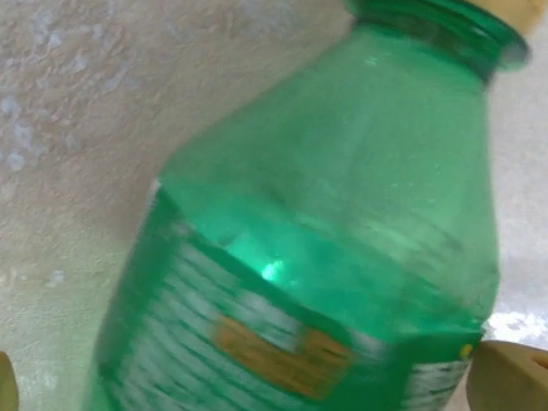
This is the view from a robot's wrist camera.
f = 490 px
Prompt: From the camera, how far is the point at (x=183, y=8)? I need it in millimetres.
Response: I'd say 103 millimetres.

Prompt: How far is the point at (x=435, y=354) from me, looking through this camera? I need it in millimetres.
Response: I'd estimate 74 millimetres.

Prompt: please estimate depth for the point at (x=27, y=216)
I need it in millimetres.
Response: 110 millimetres or so.

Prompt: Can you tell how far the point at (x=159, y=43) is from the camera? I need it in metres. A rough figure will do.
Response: 0.10 metres, roughly.

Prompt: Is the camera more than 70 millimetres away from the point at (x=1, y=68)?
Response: Yep

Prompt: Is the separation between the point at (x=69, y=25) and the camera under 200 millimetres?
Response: Yep

